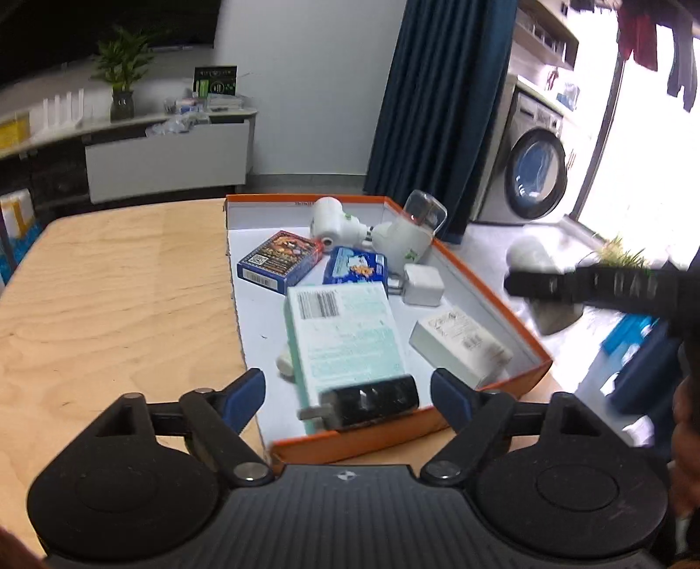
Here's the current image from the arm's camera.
Operator: At which pixel can you see the wooden table, and how far away, in centimetres?
Robot: (x=113, y=297), 26 centimetres
Operator: Where in the image do you see a white charger, and how far from the camera (in centimetres)?
Robot: (x=422, y=285), 32 centimetres
Operator: Find the real distance, not the image one, between the point at (x=304, y=138) and the blue card pack at (x=280, y=258). Measure in centimetres. Roughly is fine. Answer in a sentence.
Robot: My estimate is 145 centimetres.
Operator: How much distance separates the camera from the point at (x=424, y=149), in centimetres? Roughly is fine. Answer in a sentence.
Robot: The depth is 126 centimetres.
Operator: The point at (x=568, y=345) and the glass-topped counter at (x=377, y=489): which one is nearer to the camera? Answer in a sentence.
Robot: I can't see the glass-topped counter here.
